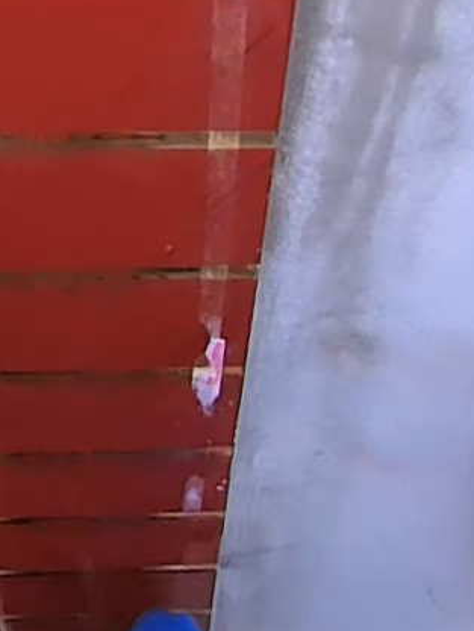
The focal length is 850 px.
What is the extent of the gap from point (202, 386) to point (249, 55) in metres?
0.160

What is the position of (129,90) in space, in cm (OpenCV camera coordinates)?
(-3.4, -7.0, 25.9)

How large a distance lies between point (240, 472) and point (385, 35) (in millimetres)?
241

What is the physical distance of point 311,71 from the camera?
10.41 inches

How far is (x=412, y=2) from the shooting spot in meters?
0.251

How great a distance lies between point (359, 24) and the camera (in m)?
0.255

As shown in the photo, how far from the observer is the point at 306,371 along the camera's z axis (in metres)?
0.376

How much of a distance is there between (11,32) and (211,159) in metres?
0.076

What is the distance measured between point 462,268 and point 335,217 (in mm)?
65

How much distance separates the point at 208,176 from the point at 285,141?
28 millimetres

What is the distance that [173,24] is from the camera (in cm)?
24.3

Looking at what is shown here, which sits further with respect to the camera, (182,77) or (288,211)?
(288,211)

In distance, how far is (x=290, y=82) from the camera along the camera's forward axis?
264 millimetres

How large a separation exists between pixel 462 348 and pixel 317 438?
0.277 feet

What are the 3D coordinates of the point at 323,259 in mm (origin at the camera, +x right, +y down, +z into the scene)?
(33, -22, 326)

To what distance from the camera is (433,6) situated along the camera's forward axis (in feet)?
0.828

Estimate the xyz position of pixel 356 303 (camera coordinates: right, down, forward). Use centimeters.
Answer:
(4.8, -0.5, 34.6)

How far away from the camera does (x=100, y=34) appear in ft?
0.801

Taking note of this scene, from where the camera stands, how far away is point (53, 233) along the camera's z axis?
30.2cm

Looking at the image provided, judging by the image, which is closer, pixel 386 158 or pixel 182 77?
pixel 182 77

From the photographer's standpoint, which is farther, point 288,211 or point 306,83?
point 288,211
